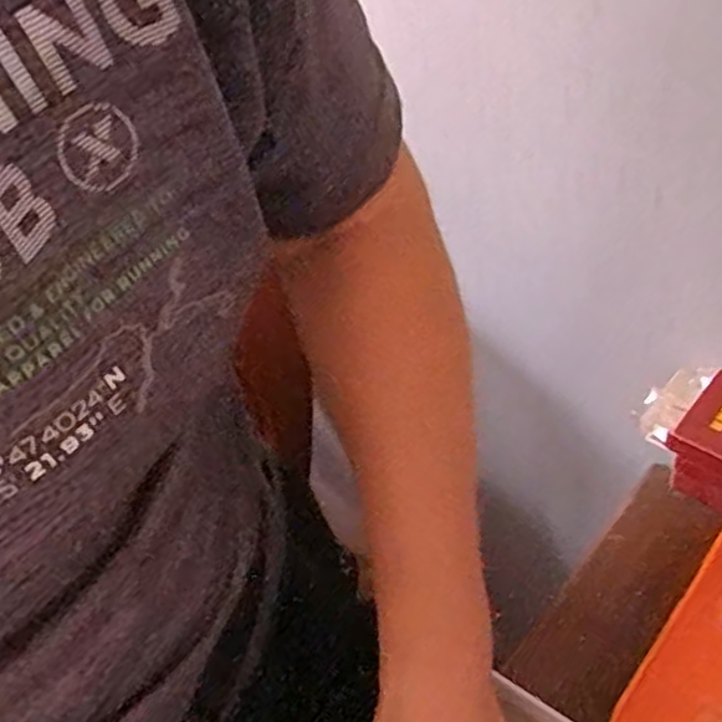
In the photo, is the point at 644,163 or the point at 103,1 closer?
the point at 103,1

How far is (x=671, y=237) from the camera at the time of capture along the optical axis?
450 millimetres

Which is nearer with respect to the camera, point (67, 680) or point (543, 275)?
point (67, 680)

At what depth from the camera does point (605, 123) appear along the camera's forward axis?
0.432 meters

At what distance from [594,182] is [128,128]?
356 millimetres

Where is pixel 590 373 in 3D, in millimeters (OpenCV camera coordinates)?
(195, 10, 588)

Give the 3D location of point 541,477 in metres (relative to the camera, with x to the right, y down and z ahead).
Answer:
(0.174, 0.111, 0.676)

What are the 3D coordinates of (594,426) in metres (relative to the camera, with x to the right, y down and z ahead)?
(0.206, 0.058, 0.613)

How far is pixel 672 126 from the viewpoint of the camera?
0.390 m

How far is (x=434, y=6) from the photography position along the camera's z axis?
482 millimetres

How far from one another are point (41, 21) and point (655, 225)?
385 mm

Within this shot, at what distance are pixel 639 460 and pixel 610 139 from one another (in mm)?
287

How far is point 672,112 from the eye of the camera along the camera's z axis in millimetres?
383

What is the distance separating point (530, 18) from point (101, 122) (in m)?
0.328

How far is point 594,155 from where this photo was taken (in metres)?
0.456

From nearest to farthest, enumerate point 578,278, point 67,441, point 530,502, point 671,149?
point 67,441 < point 671,149 < point 578,278 < point 530,502

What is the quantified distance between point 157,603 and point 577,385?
16.44 inches

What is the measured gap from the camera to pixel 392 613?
31.2 centimetres

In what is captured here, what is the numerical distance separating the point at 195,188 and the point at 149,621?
161 mm

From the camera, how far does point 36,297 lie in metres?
0.187

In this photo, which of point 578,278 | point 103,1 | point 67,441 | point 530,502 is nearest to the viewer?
point 103,1

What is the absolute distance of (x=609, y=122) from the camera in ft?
1.409

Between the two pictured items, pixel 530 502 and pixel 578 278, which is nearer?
pixel 578 278
